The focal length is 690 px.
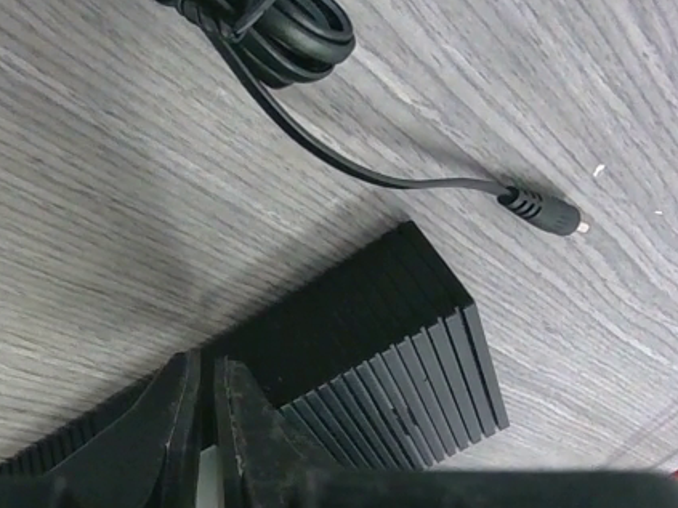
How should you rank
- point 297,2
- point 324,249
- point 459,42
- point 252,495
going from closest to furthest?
point 252,495 < point 297,2 < point 459,42 < point 324,249

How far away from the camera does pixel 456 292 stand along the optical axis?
15.7cm

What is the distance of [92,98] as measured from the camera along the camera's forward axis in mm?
111

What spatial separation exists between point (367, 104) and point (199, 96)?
0.115 ft

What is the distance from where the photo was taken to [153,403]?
4.13 inches

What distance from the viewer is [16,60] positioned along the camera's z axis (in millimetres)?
101

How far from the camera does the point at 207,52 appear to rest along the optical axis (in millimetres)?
116

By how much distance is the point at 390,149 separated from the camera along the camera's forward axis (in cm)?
14.9

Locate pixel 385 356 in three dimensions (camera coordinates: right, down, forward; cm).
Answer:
(0.9, 2.2, 15.3)

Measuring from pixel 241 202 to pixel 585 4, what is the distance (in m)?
0.078

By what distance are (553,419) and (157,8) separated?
22.9cm

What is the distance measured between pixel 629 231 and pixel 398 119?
3.86 inches

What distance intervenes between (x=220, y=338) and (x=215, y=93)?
6.5 cm

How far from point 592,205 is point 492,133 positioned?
0.166ft

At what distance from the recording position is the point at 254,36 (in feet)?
0.322

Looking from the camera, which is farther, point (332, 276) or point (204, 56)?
point (332, 276)

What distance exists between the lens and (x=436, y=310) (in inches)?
6.11

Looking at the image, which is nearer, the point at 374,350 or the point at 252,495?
the point at 252,495

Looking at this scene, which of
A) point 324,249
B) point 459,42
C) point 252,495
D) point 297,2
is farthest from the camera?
point 324,249

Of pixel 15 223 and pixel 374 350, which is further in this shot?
pixel 374 350

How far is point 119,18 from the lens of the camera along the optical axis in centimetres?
10.5

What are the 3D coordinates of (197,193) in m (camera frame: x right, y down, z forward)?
(-0.028, -0.012, 0.134)

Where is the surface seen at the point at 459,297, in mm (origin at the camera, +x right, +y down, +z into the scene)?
(25, 9, 156)
